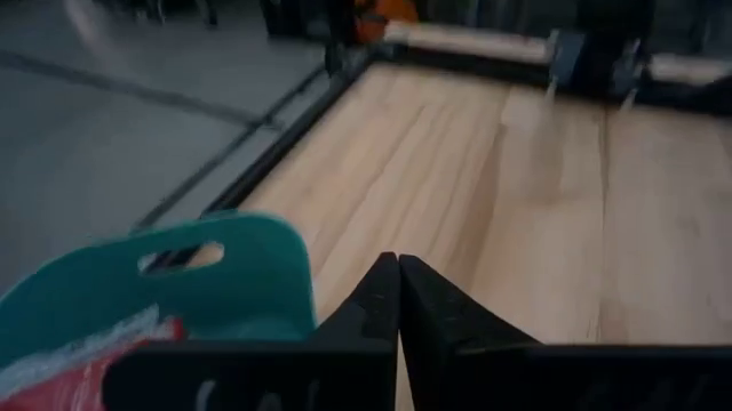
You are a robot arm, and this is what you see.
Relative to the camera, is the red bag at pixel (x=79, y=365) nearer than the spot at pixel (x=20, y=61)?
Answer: yes
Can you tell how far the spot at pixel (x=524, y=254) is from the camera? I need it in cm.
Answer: approx. 37 centimetres
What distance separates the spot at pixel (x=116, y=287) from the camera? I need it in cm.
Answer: approx. 27 centimetres
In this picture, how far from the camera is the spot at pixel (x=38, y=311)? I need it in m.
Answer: approx. 0.23 metres
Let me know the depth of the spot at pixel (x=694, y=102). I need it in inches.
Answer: approx. 20 inches
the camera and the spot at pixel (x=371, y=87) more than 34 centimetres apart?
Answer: yes
